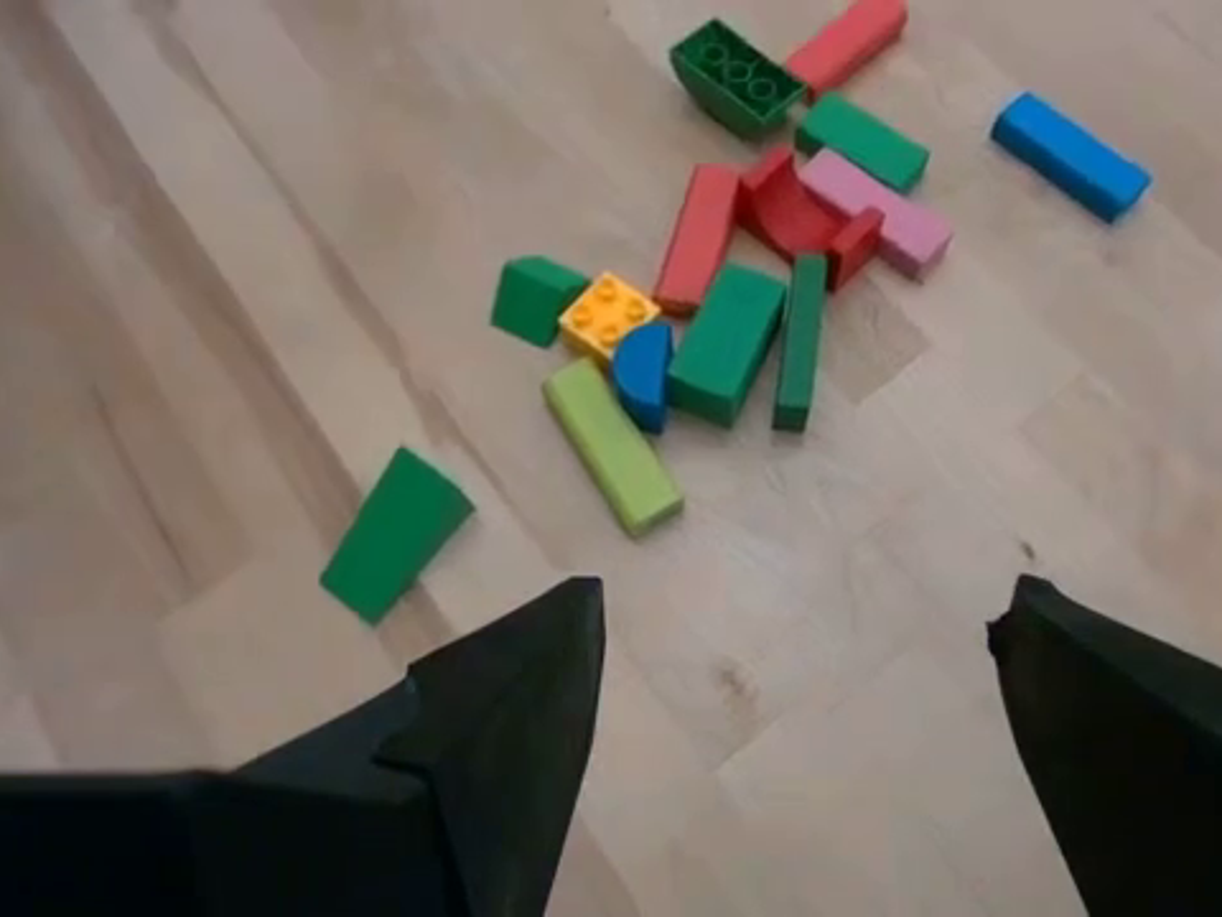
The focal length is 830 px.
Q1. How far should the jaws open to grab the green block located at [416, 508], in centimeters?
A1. 3.3 cm

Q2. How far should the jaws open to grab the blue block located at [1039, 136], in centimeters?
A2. 2.8 cm

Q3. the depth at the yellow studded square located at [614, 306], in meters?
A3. 0.352 m

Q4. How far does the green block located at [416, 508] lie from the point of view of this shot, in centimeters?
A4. 32.2 cm

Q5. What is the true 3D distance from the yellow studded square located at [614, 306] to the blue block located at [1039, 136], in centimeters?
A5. 22.3 cm

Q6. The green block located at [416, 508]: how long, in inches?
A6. 2.5 in

